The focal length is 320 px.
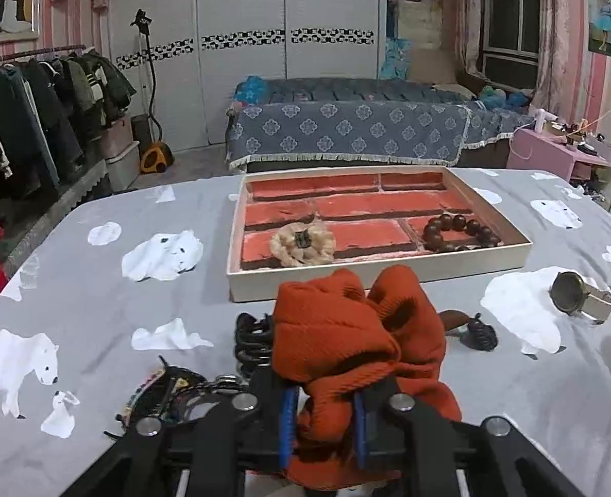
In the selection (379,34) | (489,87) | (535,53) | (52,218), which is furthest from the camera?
(379,34)

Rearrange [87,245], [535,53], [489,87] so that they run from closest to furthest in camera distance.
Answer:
[87,245] < [535,53] < [489,87]

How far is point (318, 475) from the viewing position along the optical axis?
0.086 metres

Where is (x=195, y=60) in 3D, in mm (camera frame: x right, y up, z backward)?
(-1179, 1982, -2783)

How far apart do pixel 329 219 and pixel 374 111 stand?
4.173 ft

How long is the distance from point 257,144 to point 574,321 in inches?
56.61

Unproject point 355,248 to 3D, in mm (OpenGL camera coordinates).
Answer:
(56, 0, -355)

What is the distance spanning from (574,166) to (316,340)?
80.49 inches

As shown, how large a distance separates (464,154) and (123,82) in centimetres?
248.4

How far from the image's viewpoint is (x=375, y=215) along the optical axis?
0.413m

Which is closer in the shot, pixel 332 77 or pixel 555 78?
pixel 555 78

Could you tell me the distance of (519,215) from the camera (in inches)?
15.92

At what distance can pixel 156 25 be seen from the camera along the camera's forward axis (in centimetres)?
245.8

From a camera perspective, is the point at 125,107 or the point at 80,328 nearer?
the point at 80,328

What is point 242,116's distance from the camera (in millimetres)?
1376

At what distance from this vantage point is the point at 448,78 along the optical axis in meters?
3.112

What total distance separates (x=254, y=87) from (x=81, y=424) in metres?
2.809

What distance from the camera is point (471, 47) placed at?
100.41 inches

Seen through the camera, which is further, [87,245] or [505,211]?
[505,211]

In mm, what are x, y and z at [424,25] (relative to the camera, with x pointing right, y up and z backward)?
(1352, 2655, -2864)

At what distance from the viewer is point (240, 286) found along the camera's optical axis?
0.919 feet

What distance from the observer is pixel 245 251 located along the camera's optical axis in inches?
14.05

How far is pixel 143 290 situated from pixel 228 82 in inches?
130.10
